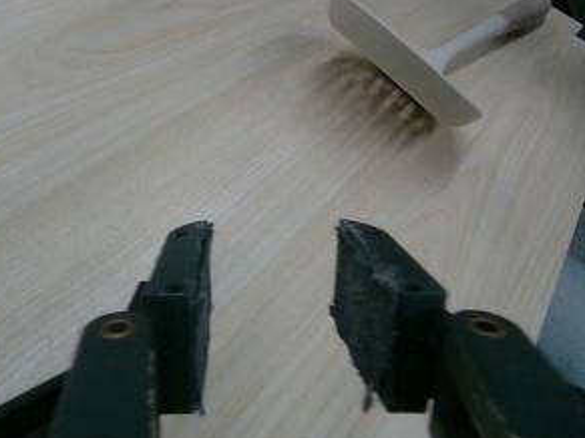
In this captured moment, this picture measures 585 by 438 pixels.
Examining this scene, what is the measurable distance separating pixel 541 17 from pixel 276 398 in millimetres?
420

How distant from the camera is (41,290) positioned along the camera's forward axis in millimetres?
139

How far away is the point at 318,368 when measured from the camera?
0.533ft

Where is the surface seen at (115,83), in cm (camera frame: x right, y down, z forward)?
(-8.6, -6.6, 20.4)

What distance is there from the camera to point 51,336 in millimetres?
133

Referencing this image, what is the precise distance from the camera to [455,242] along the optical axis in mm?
227

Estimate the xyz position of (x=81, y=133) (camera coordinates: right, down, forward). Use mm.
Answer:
(-92, -37, 181)

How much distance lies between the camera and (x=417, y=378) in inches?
3.04

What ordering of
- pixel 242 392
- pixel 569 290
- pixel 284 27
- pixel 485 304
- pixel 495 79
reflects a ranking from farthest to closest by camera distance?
pixel 495 79, pixel 569 290, pixel 284 27, pixel 485 304, pixel 242 392

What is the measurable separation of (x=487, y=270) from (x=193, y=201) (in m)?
0.15

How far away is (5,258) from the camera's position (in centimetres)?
14.0

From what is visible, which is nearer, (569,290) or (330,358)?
(330,358)

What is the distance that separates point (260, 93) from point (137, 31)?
75mm

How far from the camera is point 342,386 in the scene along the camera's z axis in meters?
0.16

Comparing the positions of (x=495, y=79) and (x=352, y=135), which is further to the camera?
(x=495, y=79)

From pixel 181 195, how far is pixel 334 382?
0.315ft

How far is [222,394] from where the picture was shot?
0.472ft

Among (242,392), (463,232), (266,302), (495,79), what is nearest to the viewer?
(242,392)

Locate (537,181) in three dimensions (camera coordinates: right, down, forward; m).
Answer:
(0.147, -0.022, 0.283)

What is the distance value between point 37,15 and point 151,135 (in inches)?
3.77

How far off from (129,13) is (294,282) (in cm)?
17.8

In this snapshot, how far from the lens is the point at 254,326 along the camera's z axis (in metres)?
0.16

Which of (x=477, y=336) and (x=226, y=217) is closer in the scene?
(x=477, y=336)
